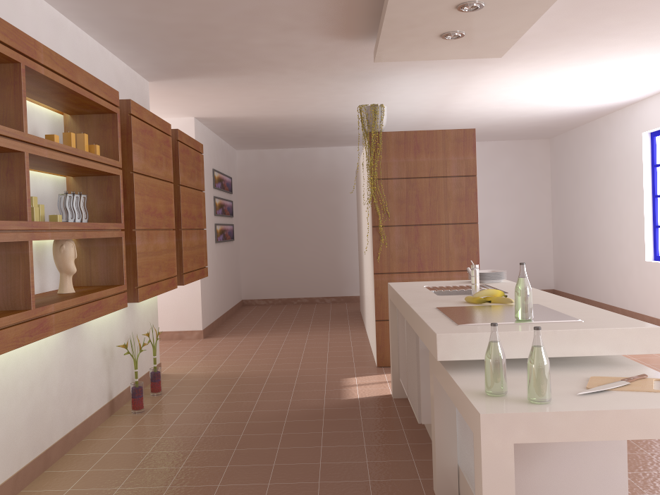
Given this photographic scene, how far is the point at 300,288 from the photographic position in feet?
33.0

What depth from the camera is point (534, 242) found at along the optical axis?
394 inches

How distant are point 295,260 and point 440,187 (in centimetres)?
503

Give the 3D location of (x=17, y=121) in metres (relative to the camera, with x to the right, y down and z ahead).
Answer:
(-1.20, -0.48, 2.39)

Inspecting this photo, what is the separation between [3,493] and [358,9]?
314 centimetres

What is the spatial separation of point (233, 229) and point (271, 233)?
83cm

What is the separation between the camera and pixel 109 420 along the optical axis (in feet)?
13.4

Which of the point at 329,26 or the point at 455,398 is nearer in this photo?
the point at 455,398

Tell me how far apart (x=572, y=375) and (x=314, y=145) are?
7859 mm

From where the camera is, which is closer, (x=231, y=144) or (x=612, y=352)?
(x=612, y=352)

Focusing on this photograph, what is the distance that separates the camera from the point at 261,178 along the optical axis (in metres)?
10.0

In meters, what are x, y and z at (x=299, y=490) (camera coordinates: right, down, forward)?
(-0.14, 1.12, 2.89)

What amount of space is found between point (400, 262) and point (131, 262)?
2.40 metres

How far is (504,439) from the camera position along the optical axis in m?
1.83

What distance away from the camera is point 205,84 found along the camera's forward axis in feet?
17.9

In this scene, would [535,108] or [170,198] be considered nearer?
[170,198]

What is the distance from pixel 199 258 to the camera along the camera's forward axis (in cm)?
535

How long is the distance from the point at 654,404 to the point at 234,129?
6744 mm

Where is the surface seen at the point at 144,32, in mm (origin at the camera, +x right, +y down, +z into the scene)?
(-1194, -1380, 4001)

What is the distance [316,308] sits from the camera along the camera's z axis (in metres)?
9.41

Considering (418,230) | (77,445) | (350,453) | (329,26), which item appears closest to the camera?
(350,453)

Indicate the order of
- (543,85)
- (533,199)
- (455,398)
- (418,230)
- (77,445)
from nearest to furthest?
(455,398)
(77,445)
(418,230)
(543,85)
(533,199)

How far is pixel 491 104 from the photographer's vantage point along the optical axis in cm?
687
